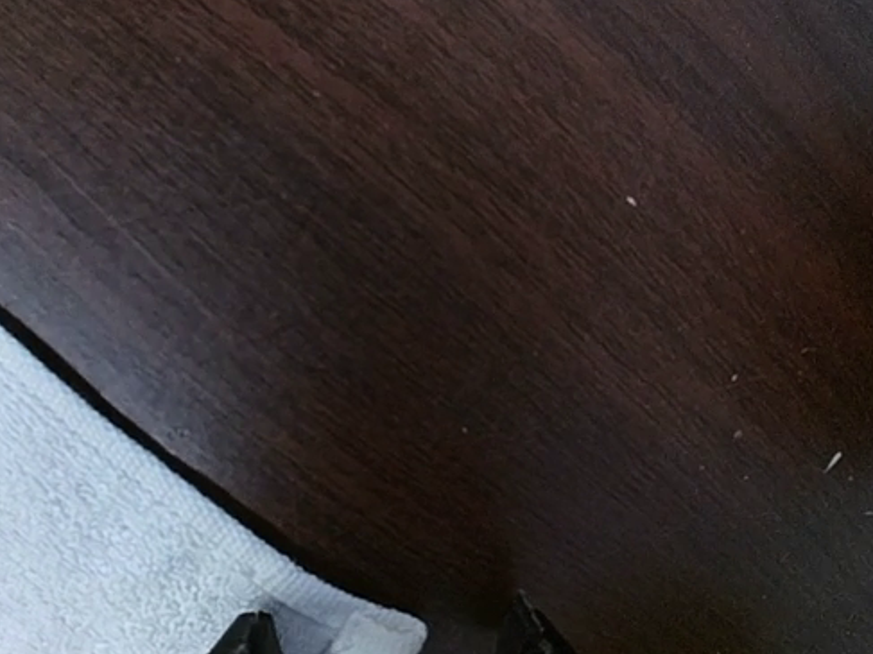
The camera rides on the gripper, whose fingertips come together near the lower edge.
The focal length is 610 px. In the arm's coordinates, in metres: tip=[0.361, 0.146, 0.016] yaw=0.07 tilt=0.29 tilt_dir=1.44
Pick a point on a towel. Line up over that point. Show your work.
Towel: pixel (17, 585)
Spot straight below the gripper: (390, 631)
Gap right in the picture ≈ -0.069 m
Gap up in the picture ≈ 0.006 m
Picture right, in the arm's axes = (cos(yaw), sin(yaw)) = (cos(0.07), sin(0.07)) = (0.998, 0.070)
Picture up, in the arm's axes = (-sin(yaw), cos(yaw)) = (-0.070, 0.998)
Move = gap right × picture right + gap up × picture up = -0.069 × (0.998, 0.070) + 0.006 × (-0.070, 0.998) = (-0.069, 0.001) m
Goal = tip + move = (0.361, 0.146) + (-0.069, 0.001) = (0.292, 0.147) m
Length of the move = √((-0.069)² + 0.001²) = 0.069 m
Already lined up (within 0.02 m)? 0.069 ≥ 0.02, so no
